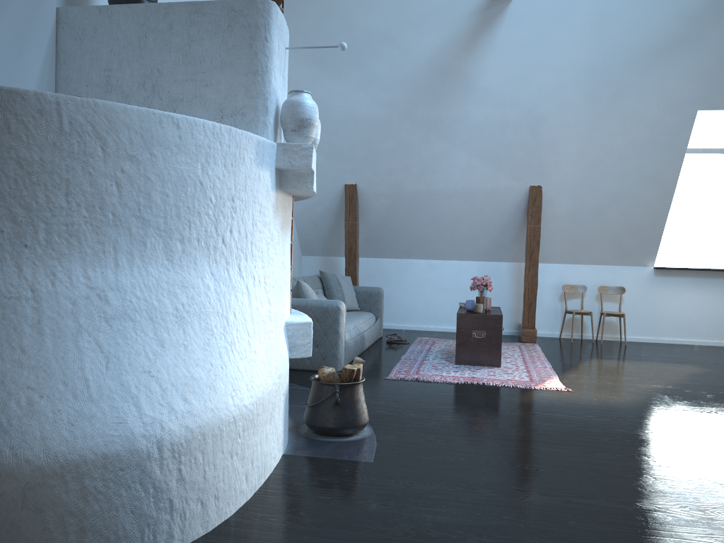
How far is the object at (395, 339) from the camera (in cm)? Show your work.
Endpoints: (386, 341), (409, 342)
Real span ≈ 26.1 cm
Apparent span = √((409 − 386)² + (342 − 341)²) = 23 px
Focal length ≈ 630 px
Depth = focal length × real span ÷ apparent span = 630 × 26.1 ÷ 23 = 714.9 cm
